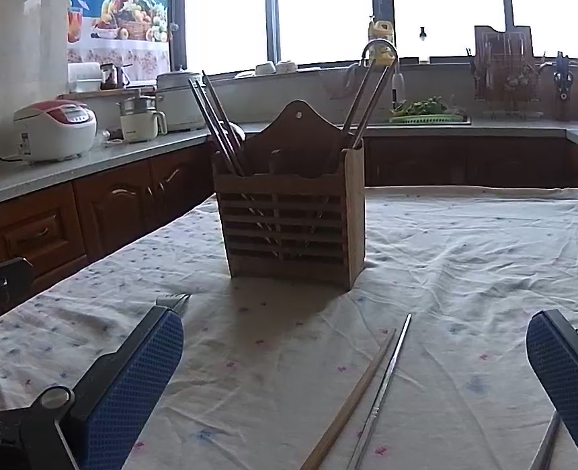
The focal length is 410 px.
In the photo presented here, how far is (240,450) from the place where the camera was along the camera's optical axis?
0.736 ft

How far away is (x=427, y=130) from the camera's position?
4.418 feet

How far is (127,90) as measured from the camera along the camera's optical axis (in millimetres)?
1905

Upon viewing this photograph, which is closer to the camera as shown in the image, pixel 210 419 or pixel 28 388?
pixel 210 419

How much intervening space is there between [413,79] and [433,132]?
575 millimetres

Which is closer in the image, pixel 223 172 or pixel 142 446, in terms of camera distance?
pixel 142 446

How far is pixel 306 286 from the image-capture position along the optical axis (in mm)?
428

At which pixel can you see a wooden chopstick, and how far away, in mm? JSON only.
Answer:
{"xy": [317, 454], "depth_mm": 215}

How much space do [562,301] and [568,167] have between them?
1.083 metres

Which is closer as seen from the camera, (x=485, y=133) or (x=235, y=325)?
(x=235, y=325)

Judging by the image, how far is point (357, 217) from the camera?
417mm

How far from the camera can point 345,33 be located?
2060 mm

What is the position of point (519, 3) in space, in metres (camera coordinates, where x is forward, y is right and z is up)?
(1.611, 1.136, 1.163)

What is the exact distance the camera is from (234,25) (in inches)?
90.51

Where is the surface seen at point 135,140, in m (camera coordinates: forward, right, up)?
(1.662, -0.668, 0.383)

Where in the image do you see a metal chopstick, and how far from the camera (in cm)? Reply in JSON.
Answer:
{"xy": [367, 428], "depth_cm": 23.0}

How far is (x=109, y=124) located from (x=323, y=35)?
1250mm

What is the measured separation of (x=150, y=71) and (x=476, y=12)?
1.878 metres

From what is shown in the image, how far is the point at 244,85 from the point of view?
7.196ft
